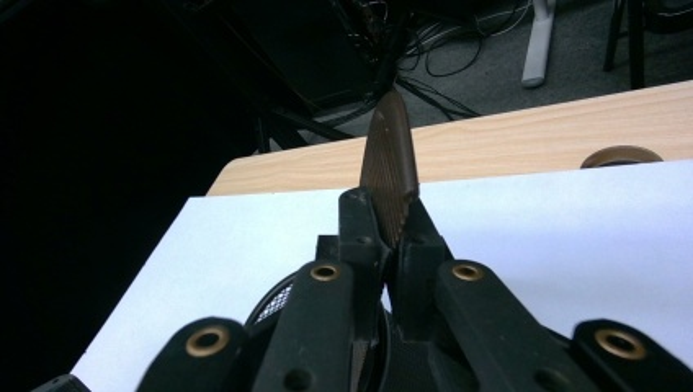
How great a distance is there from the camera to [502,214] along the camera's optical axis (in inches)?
10.23

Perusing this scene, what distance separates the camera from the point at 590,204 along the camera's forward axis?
230 mm

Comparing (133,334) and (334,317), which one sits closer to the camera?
(334,317)

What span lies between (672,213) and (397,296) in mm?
214

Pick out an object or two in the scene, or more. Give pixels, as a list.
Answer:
- comb [389, 159]

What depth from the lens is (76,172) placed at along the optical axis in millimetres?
1032

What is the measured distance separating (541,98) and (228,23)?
113.2 cm

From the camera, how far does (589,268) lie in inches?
8.22

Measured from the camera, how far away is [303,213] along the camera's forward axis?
39.1 centimetres

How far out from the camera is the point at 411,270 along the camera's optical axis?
0.262 feet

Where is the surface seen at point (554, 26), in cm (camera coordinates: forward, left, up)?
(135.2, -80.3, 64.7)

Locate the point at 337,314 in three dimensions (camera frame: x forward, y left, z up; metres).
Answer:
(0.061, 0.001, -0.021)

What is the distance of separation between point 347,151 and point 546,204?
0.845ft

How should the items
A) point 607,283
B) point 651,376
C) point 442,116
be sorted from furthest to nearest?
point 442,116 → point 607,283 → point 651,376

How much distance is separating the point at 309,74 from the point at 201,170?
2.027 ft

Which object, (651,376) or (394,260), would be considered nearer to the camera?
(651,376)

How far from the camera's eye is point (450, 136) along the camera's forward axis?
37.1 centimetres

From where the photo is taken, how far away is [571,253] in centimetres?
21.9
